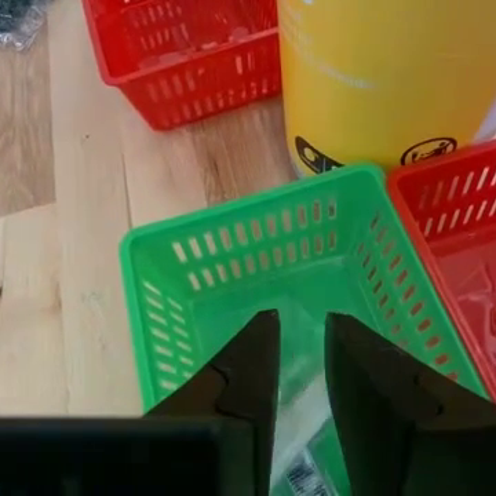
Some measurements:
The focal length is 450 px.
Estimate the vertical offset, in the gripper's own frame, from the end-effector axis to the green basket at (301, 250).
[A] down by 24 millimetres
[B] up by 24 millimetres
A
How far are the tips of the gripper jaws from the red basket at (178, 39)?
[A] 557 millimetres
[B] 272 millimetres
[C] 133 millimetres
B
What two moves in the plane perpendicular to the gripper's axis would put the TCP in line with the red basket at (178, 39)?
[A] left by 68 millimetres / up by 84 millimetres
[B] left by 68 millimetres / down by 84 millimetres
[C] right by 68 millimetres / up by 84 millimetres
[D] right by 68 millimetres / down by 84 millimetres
A
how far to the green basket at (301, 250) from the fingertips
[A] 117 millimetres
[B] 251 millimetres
A
